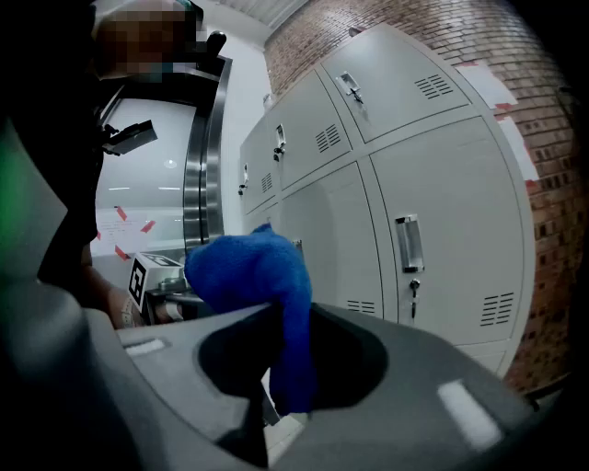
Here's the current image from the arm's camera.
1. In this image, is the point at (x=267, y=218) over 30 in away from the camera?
no
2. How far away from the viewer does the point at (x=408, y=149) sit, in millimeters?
~199 mm
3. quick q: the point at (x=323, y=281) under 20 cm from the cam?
no
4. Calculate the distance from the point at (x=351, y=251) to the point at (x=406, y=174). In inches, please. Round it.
~8 in
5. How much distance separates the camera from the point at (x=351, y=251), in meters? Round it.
~0.30 m
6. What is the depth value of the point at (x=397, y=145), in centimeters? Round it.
~21 cm
